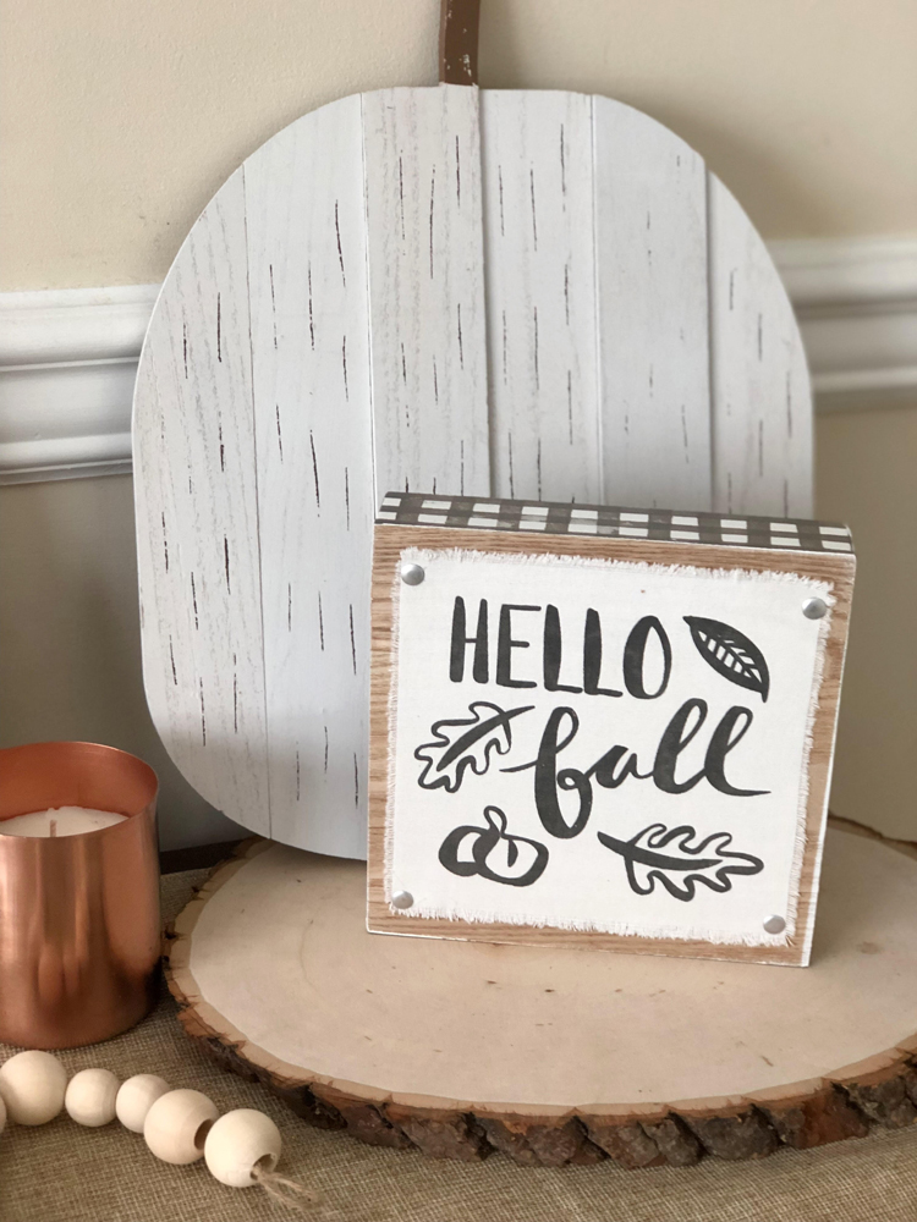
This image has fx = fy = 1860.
Query: How far is the wood sign block seen at column 603, row 725 to the white wooden bead seen at column 241, row 1146?
Result: about 6.6 inches
Query: How far is the point at column 712, row 857 to the point at column 319, row 677?
Result: about 5.8 inches
Query: How far is the point at column 794, row 83 to the point at column 721, row 61?
Result: about 1.1 inches
Query: What is the distance between the camera and the point at column 712, row 857?
Result: about 23.1 inches
Query: Tell me how far into the scene the wood sign block seen at column 603, row 725 sits, measured from the camera.
Result: about 22.8 inches
Query: How much distance separates the camera from the white wooden bead seen at column 241, row 1146?
Result: about 20.4 inches
Query: Need depth of the point at column 721, row 61 from the camera.
Result: about 25.7 inches
